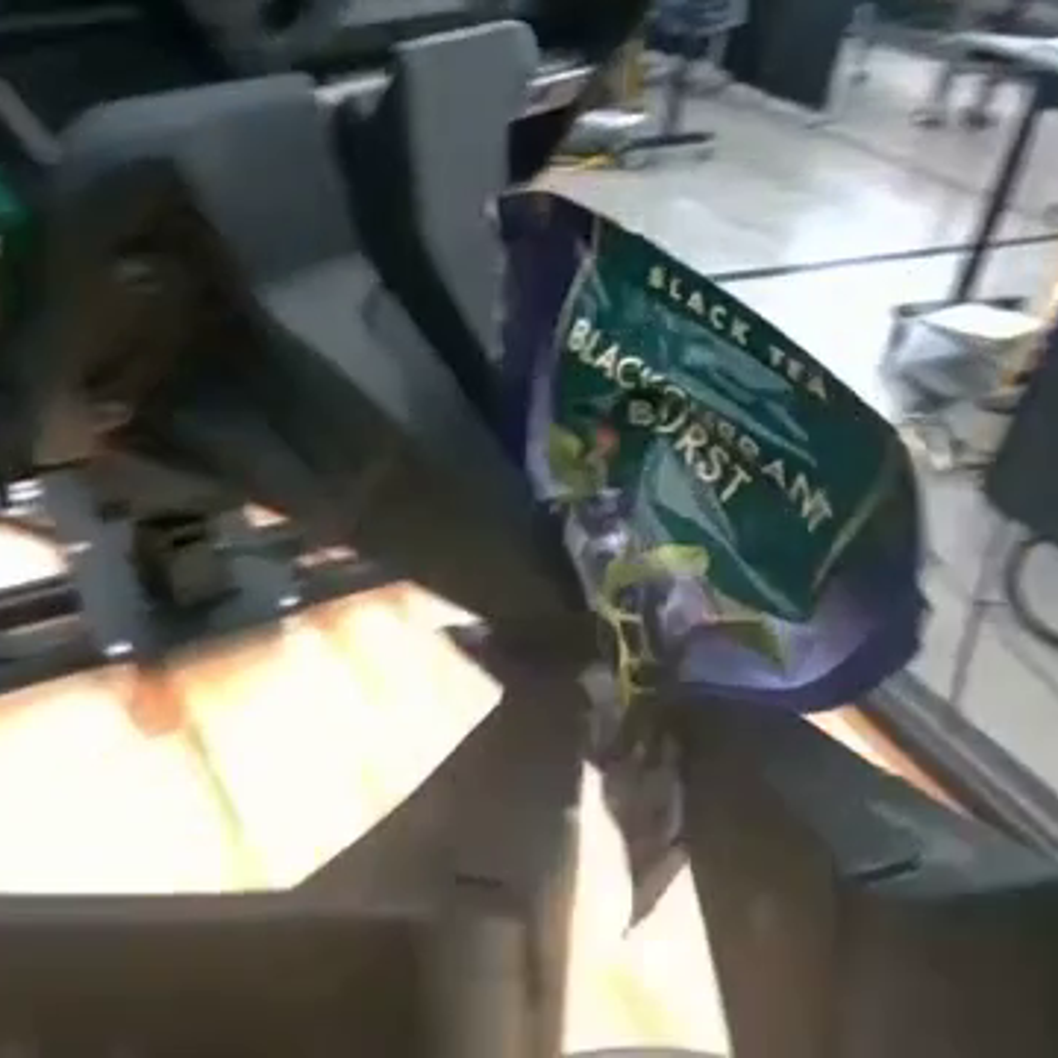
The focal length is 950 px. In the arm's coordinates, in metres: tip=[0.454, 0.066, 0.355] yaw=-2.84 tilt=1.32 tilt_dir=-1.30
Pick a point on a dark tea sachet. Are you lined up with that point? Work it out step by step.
Dark tea sachet: pixel (721, 474)
Going straight down, the gripper lands: below the picture
Error right in the picture ≈ 0.007 m
Error up in the picture ≈ 0.009 m
Picture right, in the arm's axes = (cos(yaw), sin(yaw)) = (cos(-2.84), sin(-2.84)) = (-0.955, -0.297)
Picture up, in the arm's axes = (-sin(yaw), cos(yaw)) = (0.297, -0.955)
Move = error right × picture right + error up × picture up = 0.007 × (-0.955, -0.297) + 0.009 × (0.297, -0.955) = (-0.004, -0.011) m
Target = tip + move = (0.454, 0.066) + (-0.004, -0.011) = (0.450, 0.055) m
Length of the move = √((-0.004)² + (-0.011)²) = 0.012 m
Lined up (within 0.02 m)? 0.012 < 0.02, so yes
